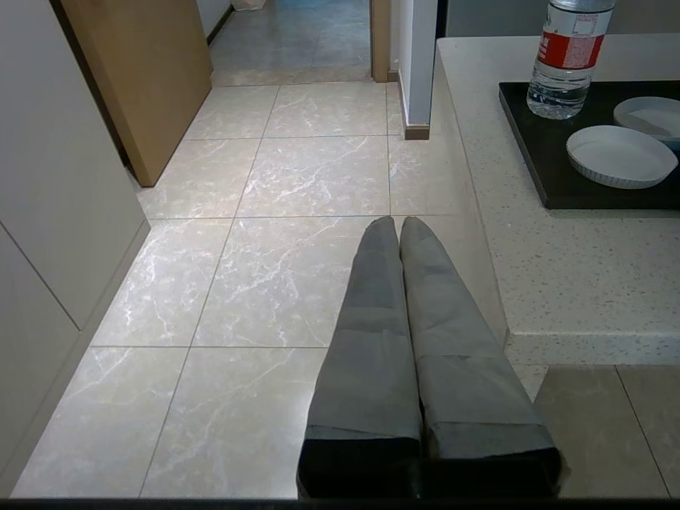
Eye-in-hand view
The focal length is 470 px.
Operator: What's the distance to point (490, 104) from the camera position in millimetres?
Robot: 599 mm
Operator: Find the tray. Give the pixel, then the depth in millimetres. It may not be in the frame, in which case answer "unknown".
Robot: (534, 147), 516 mm
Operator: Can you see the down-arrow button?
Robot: No
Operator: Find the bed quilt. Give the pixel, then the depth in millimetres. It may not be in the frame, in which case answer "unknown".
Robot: unknown
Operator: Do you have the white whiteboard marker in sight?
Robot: No
